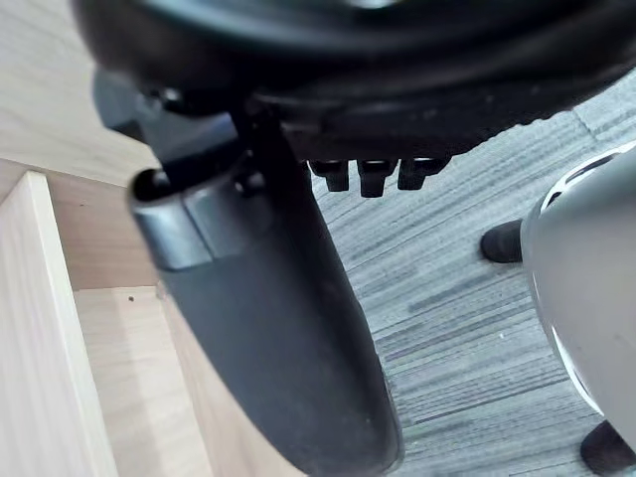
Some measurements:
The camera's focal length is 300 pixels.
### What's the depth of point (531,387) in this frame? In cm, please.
around 51.5 cm

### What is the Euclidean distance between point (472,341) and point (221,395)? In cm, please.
around 54.7 cm

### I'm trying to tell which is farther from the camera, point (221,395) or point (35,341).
point (221,395)

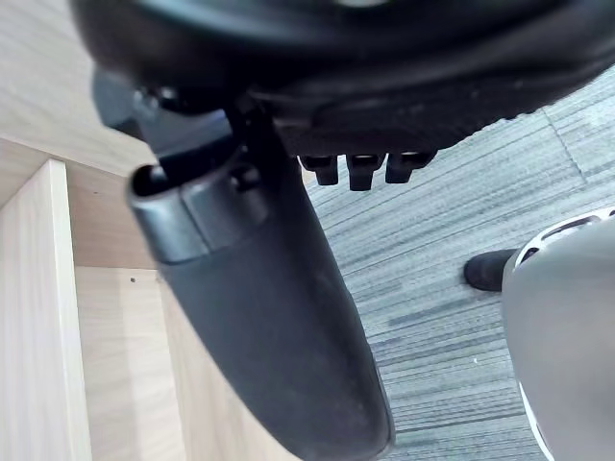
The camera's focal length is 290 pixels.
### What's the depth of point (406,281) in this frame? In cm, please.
around 60.0 cm

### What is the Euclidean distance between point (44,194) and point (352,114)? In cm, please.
around 44.7 cm

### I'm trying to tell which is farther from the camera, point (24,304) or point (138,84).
point (24,304)

